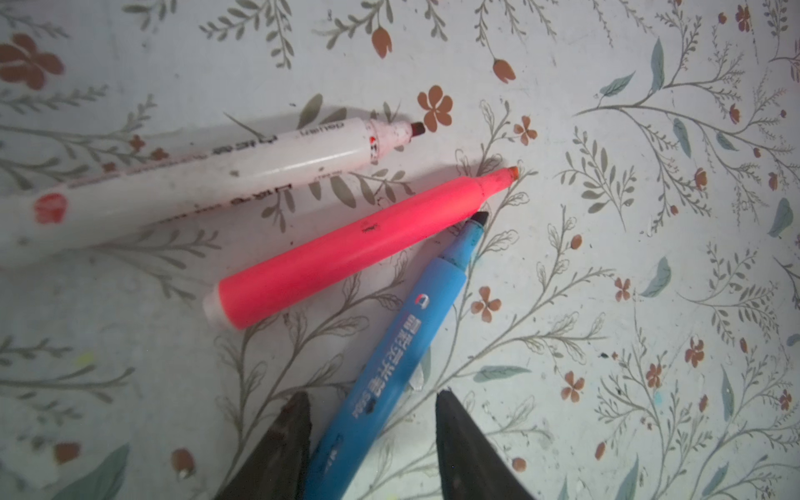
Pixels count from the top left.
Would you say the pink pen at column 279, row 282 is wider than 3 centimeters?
no
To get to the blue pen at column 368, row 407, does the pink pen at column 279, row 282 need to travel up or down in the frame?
down
